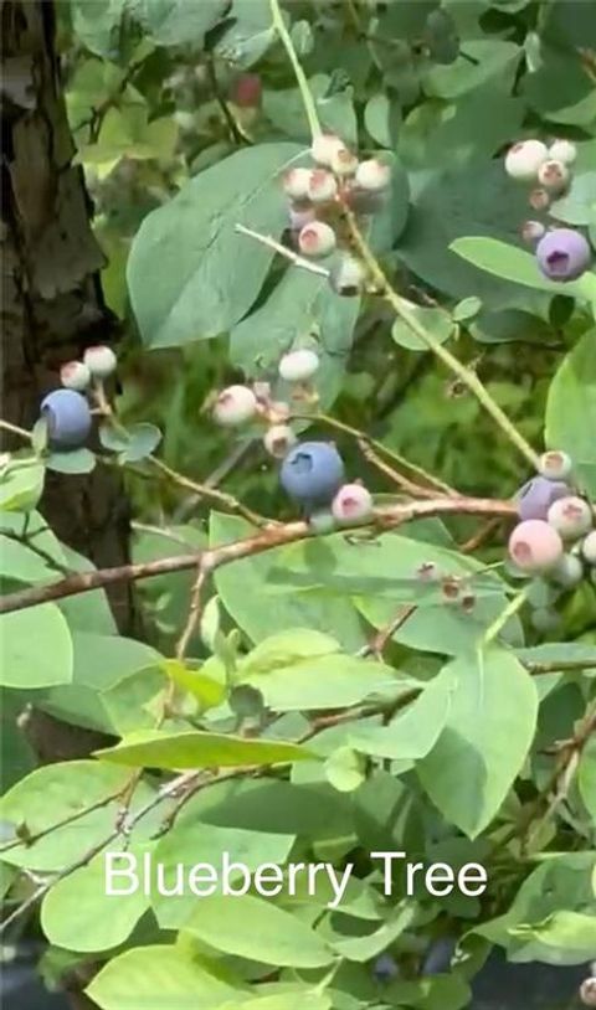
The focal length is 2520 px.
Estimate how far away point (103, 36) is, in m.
0.666
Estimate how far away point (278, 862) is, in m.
0.543
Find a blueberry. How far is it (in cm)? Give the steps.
Pixel: (312, 474)
Edge pixels: (306, 510), (320, 442)
Size in pixels = √((320 - 306)² + (510 - 442)²) = 69 px
Physical size ≈ 1.5 cm
Distance from the camera = focal length × physical size / size in pixels = 2520 × 1.5 / 69 = 54.8 cm
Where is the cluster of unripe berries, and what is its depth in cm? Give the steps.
Pixel: (329, 202)
Edge pixels: (333, 289), (335, 137)
Size in pixels = √((335 - 333)² + (289 - 137)²) = 152 px
Physical size ≈ 3.3 cm
Distance from the camera = focal length × physical size / size in pixels = 2520 × 3.3 / 152 = 54.7 cm
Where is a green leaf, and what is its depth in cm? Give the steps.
Pixel: (201, 751)
Edge pixels: (99, 751), (311, 753)
Size in pixels = √((311 - 99)² + (753 - 751)²) = 212 px
Physical size ≈ 4.0 cm
Distance from the camera = focal length × physical size / size in pixels = 2520 × 4.0 / 212 = 47.5 cm
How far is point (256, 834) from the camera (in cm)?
54.9
